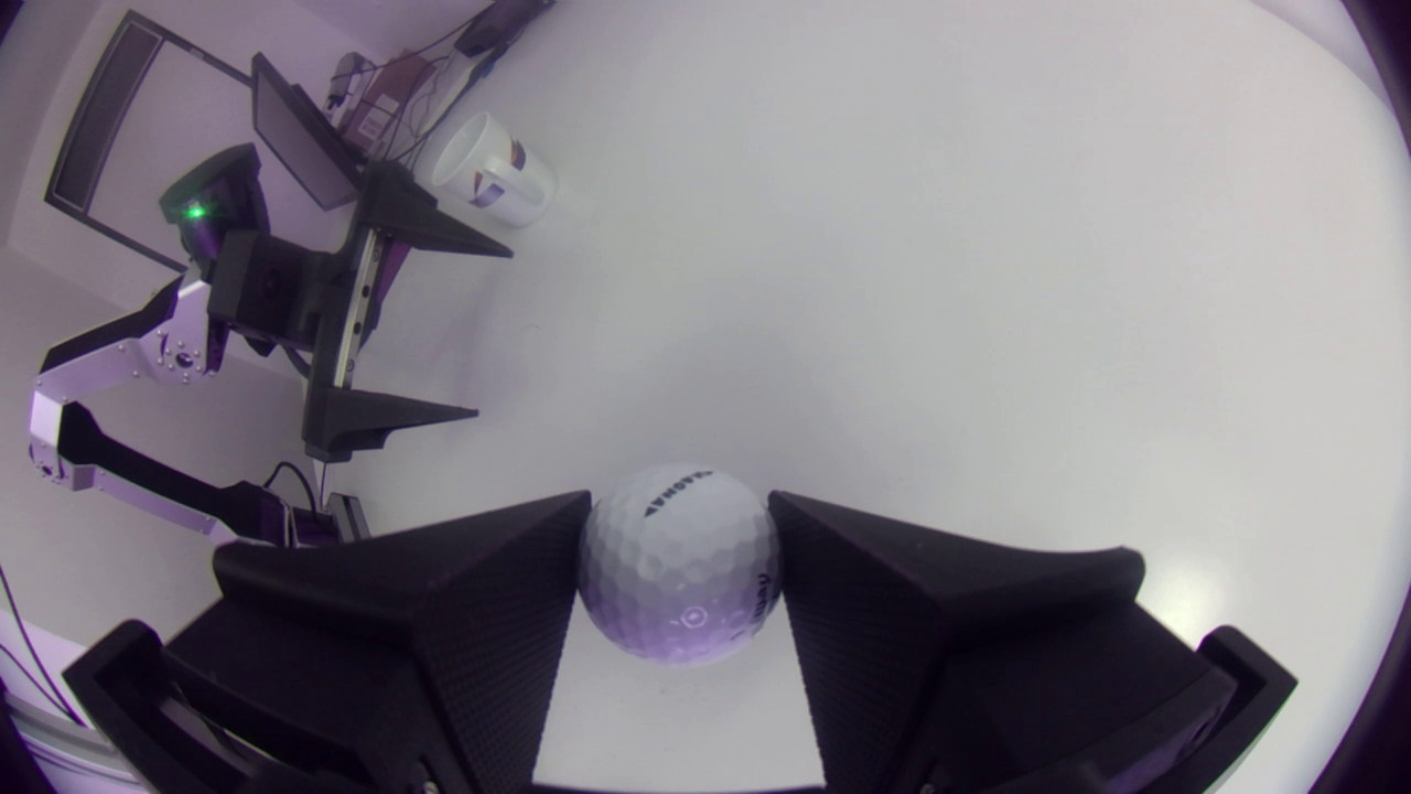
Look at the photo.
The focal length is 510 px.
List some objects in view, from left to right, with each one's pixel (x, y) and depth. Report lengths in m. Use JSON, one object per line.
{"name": "black computer monitor", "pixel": [295, 128], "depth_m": 0.648}
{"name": "brown cardboard box", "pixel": [377, 111], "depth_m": 1.558}
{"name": "white mug", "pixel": [483, 164], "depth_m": 0.375}

